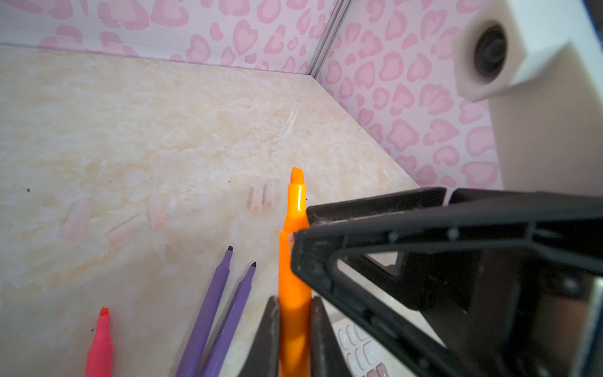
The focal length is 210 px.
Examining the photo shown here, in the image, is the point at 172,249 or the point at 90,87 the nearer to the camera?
the point at 172,249

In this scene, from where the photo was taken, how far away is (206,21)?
1.519ft

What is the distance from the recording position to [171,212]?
0.839ft

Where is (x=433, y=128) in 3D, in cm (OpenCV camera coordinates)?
(38.9, -15.4, 58.4)

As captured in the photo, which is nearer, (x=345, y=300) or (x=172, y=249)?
(x=345, y=300)

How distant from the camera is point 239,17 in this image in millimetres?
499

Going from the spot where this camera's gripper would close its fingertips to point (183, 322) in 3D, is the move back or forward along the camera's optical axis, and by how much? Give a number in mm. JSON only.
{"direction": "forward", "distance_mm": 106}

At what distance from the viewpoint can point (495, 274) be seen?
62 millimetres

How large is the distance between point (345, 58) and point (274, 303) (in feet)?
2.543

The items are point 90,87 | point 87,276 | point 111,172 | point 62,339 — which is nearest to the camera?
point 62,339

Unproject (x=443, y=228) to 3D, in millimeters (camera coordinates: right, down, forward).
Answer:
(44, 11, 61)

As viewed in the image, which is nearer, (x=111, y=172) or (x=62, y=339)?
(x=62, y=339)

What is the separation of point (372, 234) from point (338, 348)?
3.5cm

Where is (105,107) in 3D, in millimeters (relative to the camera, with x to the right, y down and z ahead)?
(-273, -110, 306)

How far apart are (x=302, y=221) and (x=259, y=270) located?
19.2 centimetres

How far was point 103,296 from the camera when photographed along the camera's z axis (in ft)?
0.615

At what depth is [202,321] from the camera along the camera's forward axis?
198 millimetres

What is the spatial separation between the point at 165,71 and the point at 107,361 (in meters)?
0.434

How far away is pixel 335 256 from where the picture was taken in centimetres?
7.2

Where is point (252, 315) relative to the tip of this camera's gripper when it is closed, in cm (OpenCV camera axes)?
(-4.3, 7.8, 13.3)

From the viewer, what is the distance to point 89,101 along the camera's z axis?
300mm

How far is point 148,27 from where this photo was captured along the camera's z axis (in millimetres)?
409

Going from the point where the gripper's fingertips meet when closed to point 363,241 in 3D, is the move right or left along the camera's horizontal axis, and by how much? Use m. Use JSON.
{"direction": "right", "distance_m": 0.024}

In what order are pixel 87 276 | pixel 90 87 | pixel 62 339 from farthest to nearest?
pixel 90 87, pixel 87 276, pixel 62 339

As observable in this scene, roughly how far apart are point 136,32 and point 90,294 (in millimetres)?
445

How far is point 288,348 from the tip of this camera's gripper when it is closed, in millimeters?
15

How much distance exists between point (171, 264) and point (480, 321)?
0.815ft
